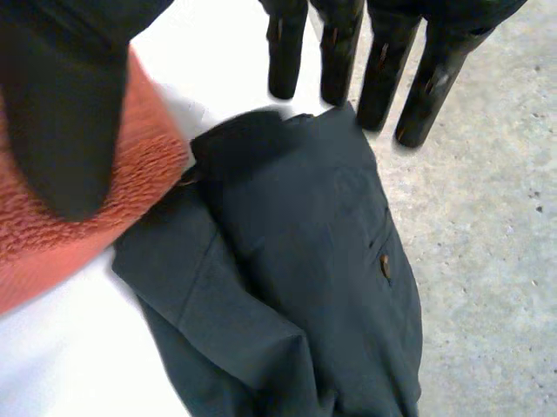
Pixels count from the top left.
Please tell me the depth of pixel (447, 249) as seen from the camera. Measure in mm. 555
Figure out the depth difference between pixel (496, 45) and the closer pixel (255, 98)
Measure in mm. 149
How far does pixel (49, 321) lie from the point of view of this shot in mm? 117
Is pixel (172, 276) out past 250 millimeters from the camera? Write 1 for yes and 0 for no. 0
At what distance from the camera does pixel (171, 225) appear in mm? 134
If I'm looking through this camera, how far away is pixel (110, 345) in mm? 133
